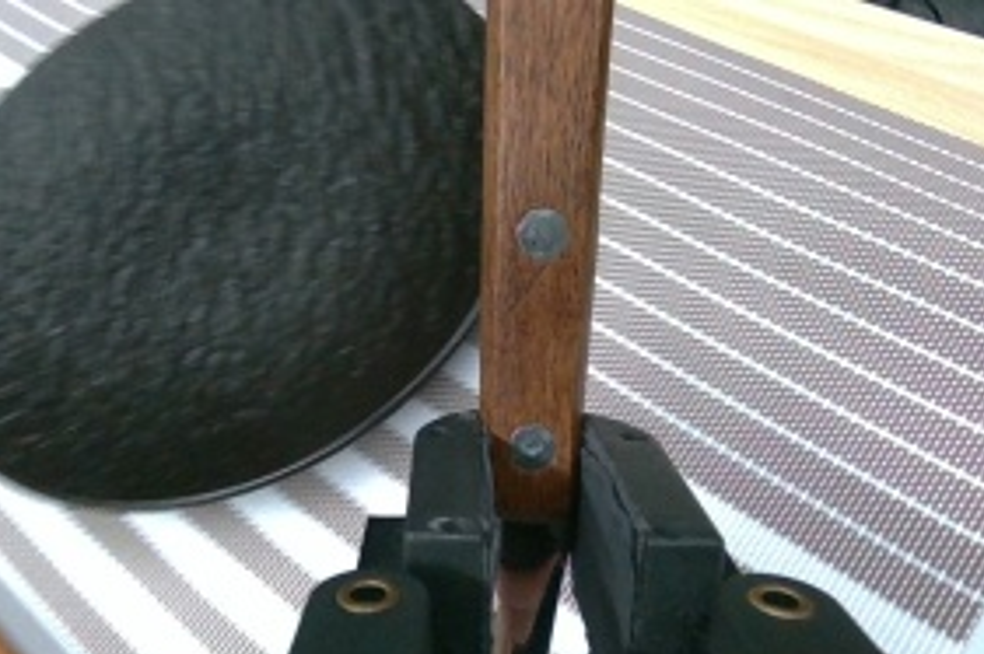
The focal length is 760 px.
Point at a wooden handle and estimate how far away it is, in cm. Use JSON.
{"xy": [530, 365], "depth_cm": 8.1}
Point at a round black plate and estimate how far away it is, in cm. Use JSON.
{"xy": [194, 285], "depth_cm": 24.6}
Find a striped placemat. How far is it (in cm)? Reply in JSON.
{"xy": [873, 306], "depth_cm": 20.7}
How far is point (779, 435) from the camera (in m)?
0.199
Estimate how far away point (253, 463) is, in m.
0.200
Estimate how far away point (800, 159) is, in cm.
23.3
